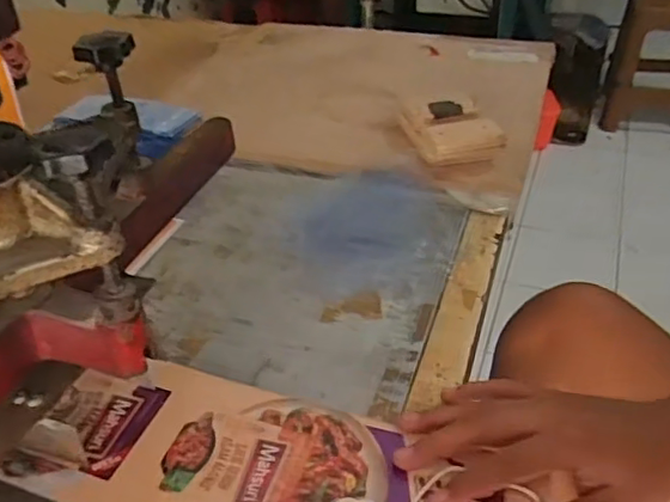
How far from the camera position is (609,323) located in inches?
25.68

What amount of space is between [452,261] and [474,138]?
0.18 m

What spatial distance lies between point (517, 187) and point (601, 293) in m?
0.13

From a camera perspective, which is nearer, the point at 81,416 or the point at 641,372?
the point at 81,416

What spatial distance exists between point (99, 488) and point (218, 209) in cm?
34.0

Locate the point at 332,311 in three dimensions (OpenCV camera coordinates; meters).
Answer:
(-0.002, 0.049, 0.554)

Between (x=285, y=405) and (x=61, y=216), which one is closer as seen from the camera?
(x=61, y=216)

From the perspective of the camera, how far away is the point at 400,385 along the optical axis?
0.49 metres

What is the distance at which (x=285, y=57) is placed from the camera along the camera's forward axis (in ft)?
3.36

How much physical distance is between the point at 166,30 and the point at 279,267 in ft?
2.41

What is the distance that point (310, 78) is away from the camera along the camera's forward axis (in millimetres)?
956

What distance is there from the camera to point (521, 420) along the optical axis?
424 millimetres

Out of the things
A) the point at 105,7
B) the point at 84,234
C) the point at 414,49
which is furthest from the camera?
the point at 105,7

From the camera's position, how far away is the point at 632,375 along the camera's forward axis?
618 mm

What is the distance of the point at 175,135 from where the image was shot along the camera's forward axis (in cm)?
73.0

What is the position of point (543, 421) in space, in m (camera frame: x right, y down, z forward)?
(0.129, 0.105, 0.421)

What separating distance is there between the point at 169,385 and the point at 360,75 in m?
0.61

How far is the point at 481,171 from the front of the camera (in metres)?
0.73

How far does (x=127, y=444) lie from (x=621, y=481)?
0.30 m

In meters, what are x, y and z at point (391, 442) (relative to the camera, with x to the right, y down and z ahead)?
(0.037, 0.126, 0.446)

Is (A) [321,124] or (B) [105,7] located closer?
(A) [321,124]

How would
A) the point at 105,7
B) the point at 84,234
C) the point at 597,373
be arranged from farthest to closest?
the point at 105,7 → the point at 597,373 → the point at 84,234

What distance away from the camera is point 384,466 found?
428mm
